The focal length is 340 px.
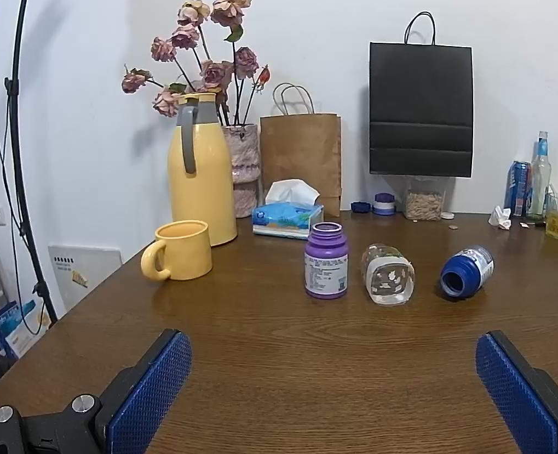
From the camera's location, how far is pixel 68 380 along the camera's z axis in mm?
304

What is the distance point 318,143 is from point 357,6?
1.317ft

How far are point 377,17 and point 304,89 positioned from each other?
284 millimetres

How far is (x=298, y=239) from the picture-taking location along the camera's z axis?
0.70 m

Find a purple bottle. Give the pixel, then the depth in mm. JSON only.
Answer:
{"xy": [326, 267], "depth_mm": 449}

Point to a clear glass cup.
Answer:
[387,281]

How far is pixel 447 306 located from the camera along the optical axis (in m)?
0.42

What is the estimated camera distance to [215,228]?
0.68 metres

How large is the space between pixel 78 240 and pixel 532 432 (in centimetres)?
136.7

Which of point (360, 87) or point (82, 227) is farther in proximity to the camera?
point (82, 227)

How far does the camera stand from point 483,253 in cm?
44.2

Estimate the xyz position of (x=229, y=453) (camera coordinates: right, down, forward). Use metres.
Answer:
(-0.048, 0.184, 0.231)

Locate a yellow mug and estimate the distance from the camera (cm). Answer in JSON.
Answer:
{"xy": [180, 251], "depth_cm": 52.8}

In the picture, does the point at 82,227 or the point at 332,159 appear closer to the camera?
the point at 332,159

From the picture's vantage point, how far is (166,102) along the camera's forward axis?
0.70 metres

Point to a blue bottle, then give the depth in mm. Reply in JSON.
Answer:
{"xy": [466, 270], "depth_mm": 411}

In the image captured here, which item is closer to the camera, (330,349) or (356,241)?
(330,349)

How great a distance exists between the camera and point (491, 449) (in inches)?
7.61

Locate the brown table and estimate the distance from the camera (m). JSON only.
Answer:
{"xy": [334, 379], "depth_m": 0.313}

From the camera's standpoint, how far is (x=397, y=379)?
30.1 centimetres

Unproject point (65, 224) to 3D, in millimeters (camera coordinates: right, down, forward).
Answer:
(-837, -15, 1123)

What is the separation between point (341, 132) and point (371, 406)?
0.73m
